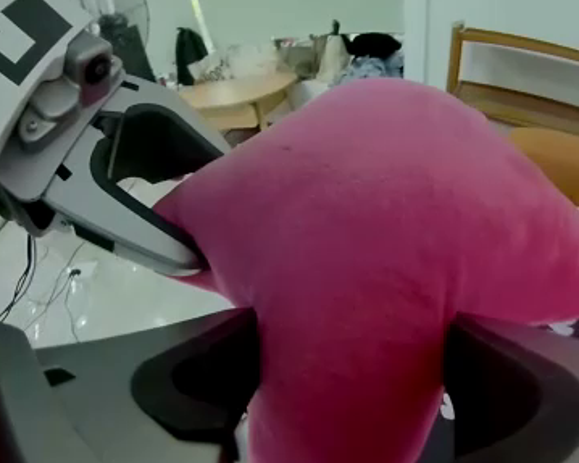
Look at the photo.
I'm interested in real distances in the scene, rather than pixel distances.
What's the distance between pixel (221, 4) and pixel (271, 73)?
2.2 ft
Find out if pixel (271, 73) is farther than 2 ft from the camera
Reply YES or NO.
YES
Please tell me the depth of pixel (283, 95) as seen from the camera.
4.2 ft
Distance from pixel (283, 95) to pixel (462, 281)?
4.7 ft
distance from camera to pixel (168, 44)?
6.0 ft
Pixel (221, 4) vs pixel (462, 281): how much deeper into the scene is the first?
3.9 ft
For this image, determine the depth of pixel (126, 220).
0.4 ft
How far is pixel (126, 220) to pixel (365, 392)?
0.4 ft
